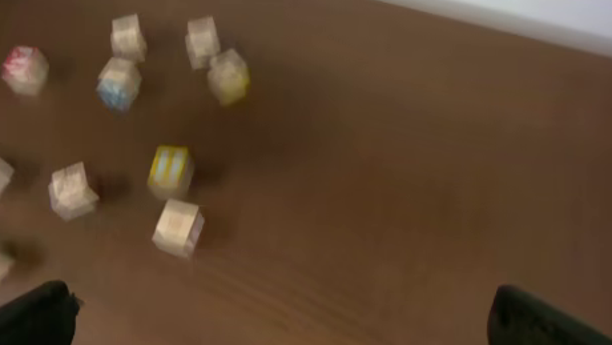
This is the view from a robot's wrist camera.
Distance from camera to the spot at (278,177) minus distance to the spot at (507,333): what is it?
Approximately 33.5 cm.

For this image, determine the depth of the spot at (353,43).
Approximately 51.3 cm.

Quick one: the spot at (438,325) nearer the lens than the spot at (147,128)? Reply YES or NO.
YES.

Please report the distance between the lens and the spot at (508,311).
Approximately 9.2 cm.

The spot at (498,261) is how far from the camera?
Approximately 38.9 cm.

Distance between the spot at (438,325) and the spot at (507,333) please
Approximately 29.3 cm.

